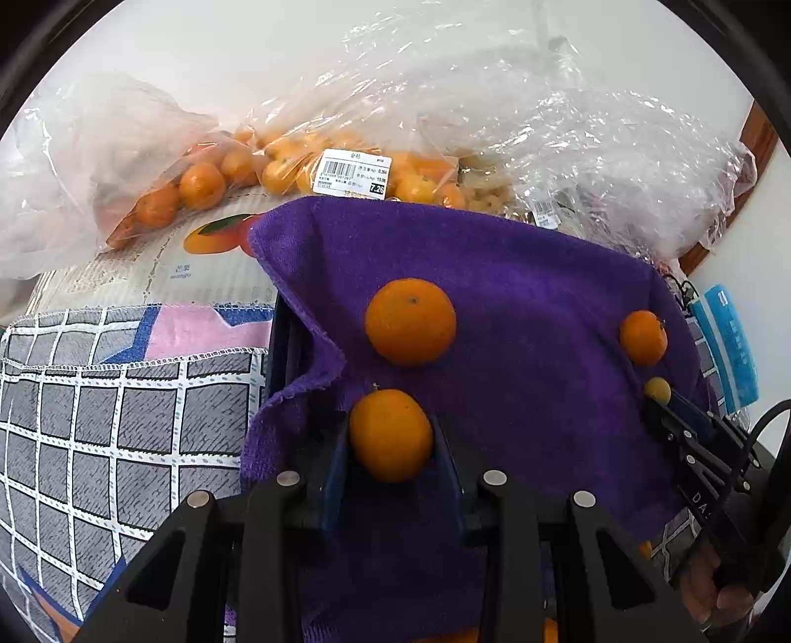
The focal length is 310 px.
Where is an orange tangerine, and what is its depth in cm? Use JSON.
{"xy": [390, 436], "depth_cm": 9.8}
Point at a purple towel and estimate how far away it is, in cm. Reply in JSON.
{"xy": [519, 307], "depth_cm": 18.5}
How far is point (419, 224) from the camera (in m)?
0.17
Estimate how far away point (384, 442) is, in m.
0.10
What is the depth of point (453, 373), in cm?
15.2
